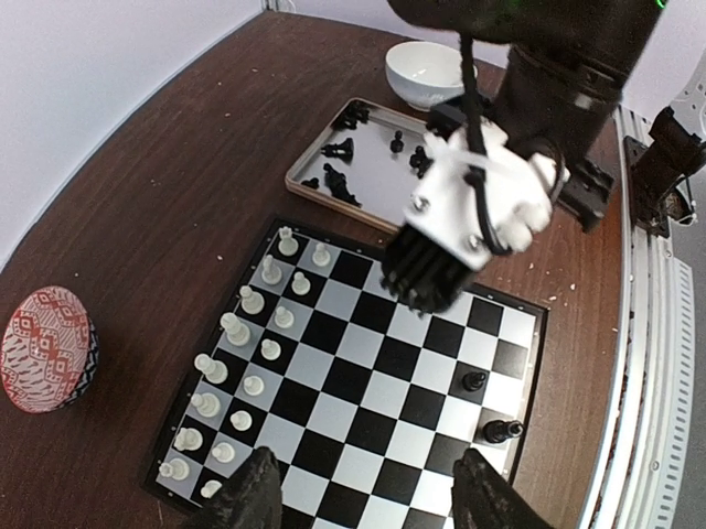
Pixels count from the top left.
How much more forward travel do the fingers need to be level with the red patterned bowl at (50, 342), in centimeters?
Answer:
The approach depth from the fingertips to the red patterned bowl at (50, 342) is about 15.9 centimeters.
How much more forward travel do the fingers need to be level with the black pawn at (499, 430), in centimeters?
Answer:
The approach depth from the fingertips to the black pawn at (499, 430) is about 12.5 centimeters.
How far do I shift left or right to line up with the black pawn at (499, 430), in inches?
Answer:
To line the gripper up with the black pawn at (499, 430), it needs to move 4.1 inches to the right.
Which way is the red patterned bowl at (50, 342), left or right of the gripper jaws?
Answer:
The lateral correction needed for the red patterned bowl at (50, 342) is to the left.
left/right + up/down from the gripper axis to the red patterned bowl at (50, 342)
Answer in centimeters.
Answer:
The alignment correction needed for the red patterned bowl at (50, 342) in the gripper's own frame is 31.6 centimeters to the left and 8.8 centimeters down.
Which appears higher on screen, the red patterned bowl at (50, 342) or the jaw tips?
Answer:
In the photo, the red patterned bowl at (50, 342) appears higher than the jaw tips.
